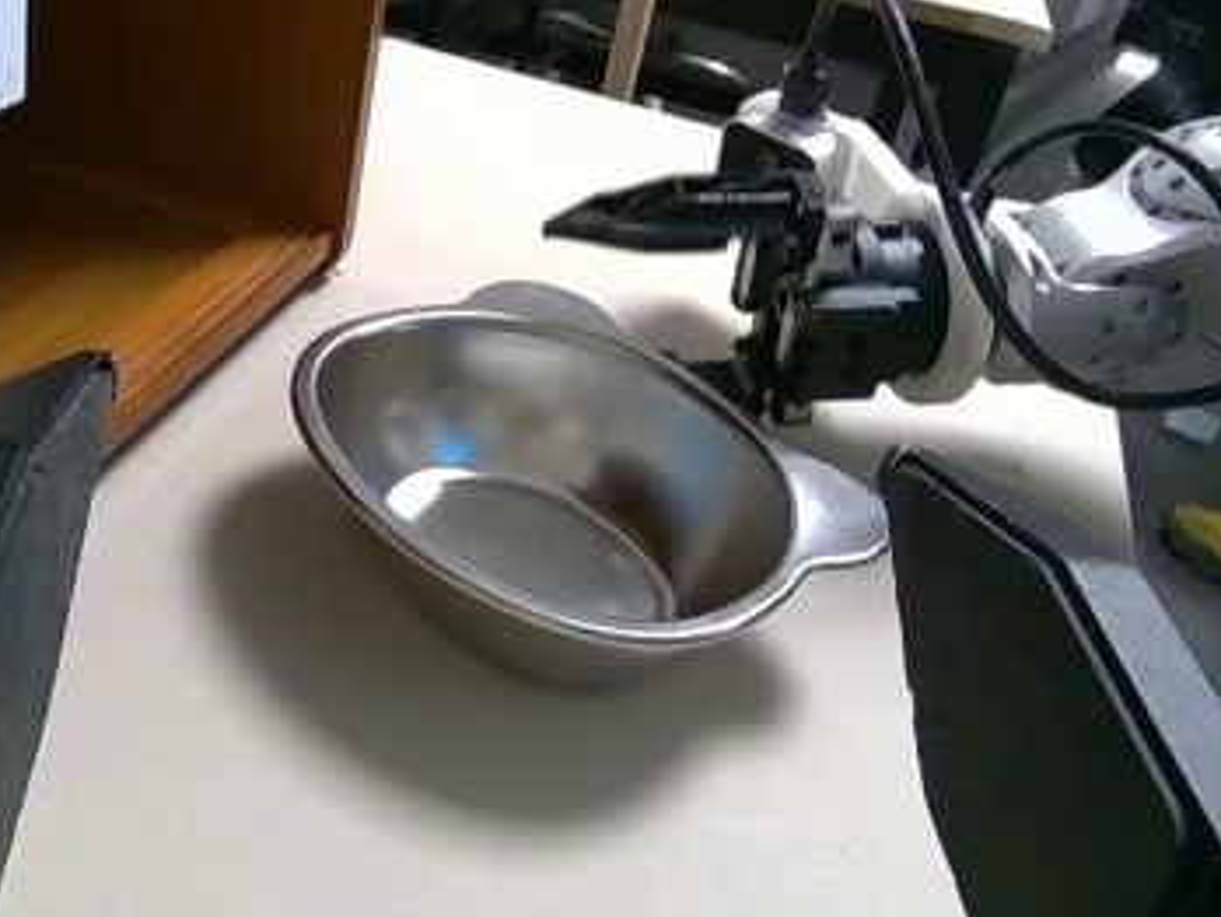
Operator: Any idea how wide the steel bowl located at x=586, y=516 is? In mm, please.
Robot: 134
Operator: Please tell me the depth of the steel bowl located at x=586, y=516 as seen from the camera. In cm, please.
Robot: 40.0
